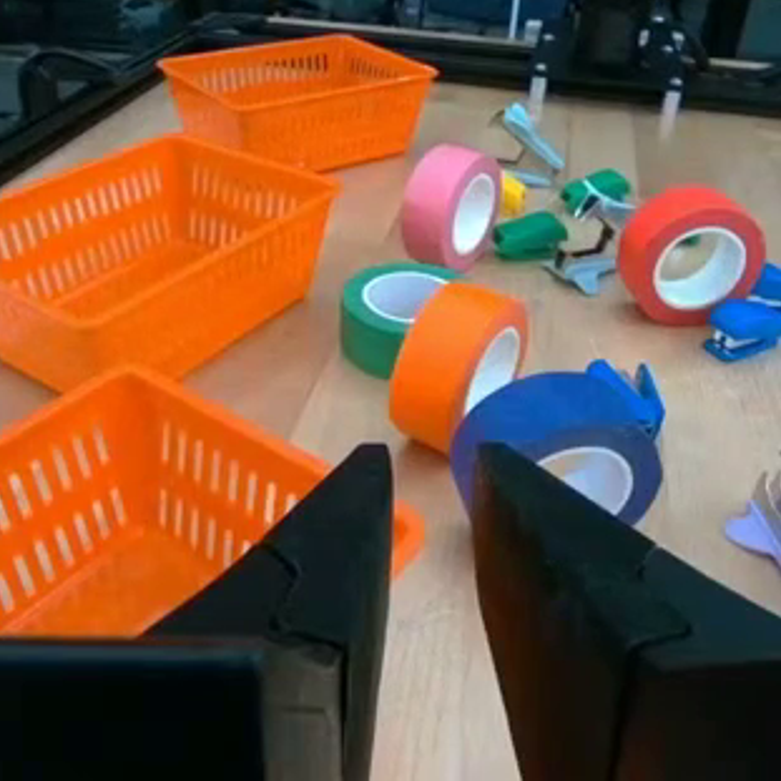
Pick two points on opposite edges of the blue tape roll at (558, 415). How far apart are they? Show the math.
Actual size ≈ 5.9 cm
Opposite edges: (456, 437), (657, 452)
Size in pixels = √((657 - 456)² + (452 - 437)²) = 202 px
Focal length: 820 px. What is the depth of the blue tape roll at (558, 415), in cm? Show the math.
Depth = focal length · actual size / size in pixels = 820 · 5.9 / 202 = 24.0 cm
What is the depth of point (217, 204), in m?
0.415
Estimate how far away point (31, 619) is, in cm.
23.7
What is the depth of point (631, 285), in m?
0.369
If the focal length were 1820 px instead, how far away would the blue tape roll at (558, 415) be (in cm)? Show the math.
Depth = focal length · actual size / size in pixels = 1820 · 5.9 / 202 = 53.2 cm
